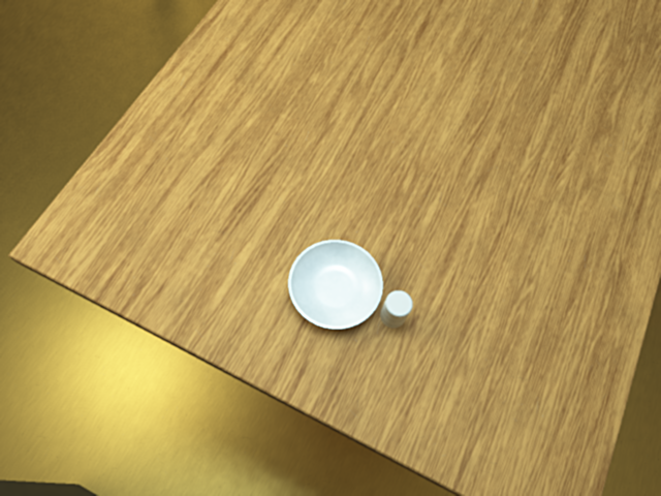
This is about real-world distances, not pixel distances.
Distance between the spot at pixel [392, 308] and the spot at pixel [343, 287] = 3.8 inches
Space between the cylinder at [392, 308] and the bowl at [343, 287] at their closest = 0.3 inches
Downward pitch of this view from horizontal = 66 deg
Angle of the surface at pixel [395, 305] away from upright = 89 deg
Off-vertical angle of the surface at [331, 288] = 90 deg
